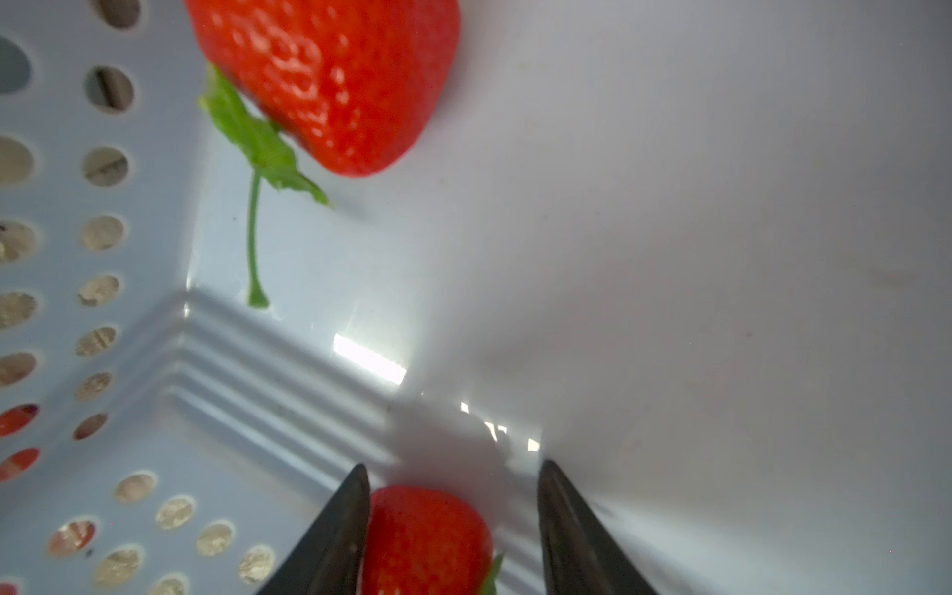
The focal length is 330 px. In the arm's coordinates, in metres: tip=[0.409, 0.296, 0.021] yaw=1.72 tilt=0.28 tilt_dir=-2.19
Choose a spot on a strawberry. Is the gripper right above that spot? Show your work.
Strawberry: at (425, 536)
Spot straight below the gripper: (463, 466)
Offset right in the picture ≈ -0.006 m
Offset up in the picture ≈ -0.008 m
Picture right, in the arm's axes = (cos(yaw), sin(yaw)) = (cos(1.72), sin(1.72)) = (-0.149, 0.989)
Picture up, in the arm's axes = (-sin(yaw), cos(yaw)) = (-0.989, -0.149)
Move = offset right × picture right + offset up × picture up = -0.006 × (-0.149, 0.989) + (-0.008) × (-0.989, -0.149) = (0.009, -0.005) m
New position = tip + move = (0.409, 0.296) + (0.009, -0.005) = (0.418, 0.291) m
Length of the move = √(0.009² + (-0.005)²) = 0.010 m
Lined up (within 0.02 m)? 0.010 < 0.02, so yes
